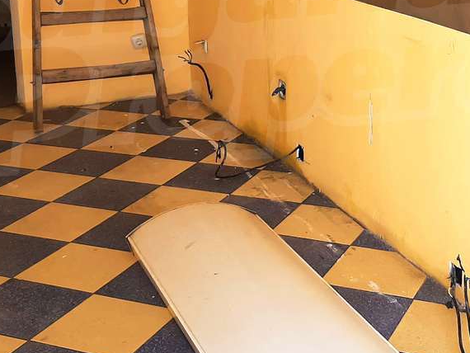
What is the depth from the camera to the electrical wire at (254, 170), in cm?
385.6
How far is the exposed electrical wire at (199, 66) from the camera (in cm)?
488.8
